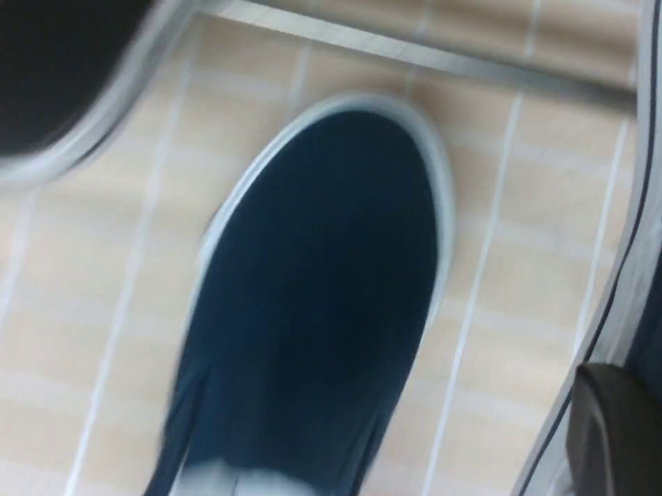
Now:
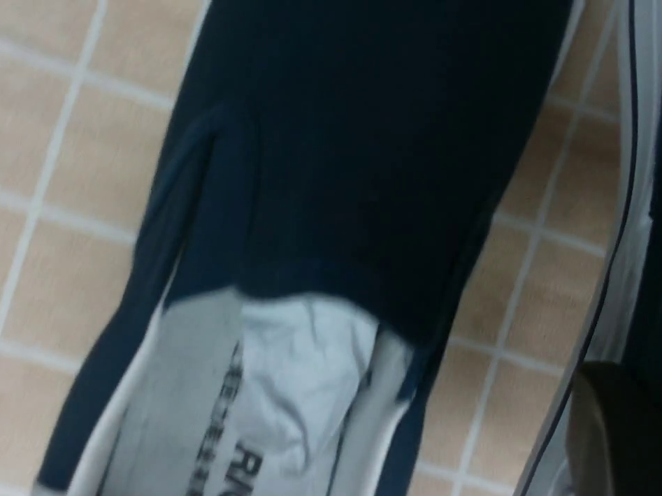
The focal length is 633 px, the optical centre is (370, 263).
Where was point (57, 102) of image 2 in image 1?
[103, 336]
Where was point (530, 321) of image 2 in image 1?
[447, 472]
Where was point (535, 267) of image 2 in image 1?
[446, 430]
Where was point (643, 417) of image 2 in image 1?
on the gripper
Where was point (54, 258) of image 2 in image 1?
[101, 446]
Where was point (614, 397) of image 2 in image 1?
on the gripper
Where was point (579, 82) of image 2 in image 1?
[467, 292]
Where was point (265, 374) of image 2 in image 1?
out of view
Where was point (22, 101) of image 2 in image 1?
[79, 338]
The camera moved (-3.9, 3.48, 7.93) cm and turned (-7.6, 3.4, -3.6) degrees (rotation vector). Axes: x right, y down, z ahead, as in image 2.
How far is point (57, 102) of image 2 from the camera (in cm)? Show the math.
Match in image 1: (103, 336)
Lens distortion: small
Without the rotation = (103, 336) rotated by (7.6, -3.4, 3.6) degrees = (57, 234)
Parallax in y = 234 - 102 = 132 px
Pixels from centre = 234 - 263 = -29 px
Depth = (focal length * move down - pixels from centre * move ahead) / parallax = (633 * 3.48 - (-29) * 7.93) / 132 = (2202.84 - (-229.97)) / 132 = 2432.81 / 132 = 18.4 cm
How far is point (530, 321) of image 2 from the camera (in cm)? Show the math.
Match in image 1: (447, 472)
Lens distortion: small
Without the rotation = (447, 472) rotated by (7.6, -3.4, 3.6) degrees = (397, 385)
Parallax in x = 397 - 530 = -133 px
Pixels from centre = 397 - 370 = 27 px
Depth = (focal length * move right - pixels from centre * move ahead) / parallax = (633 * (-3.9) - 27 * 7.93) / (-133) = (-2468.7 - 214.11) / (-133) = -2682.81 / (-133) = 20.2 cm
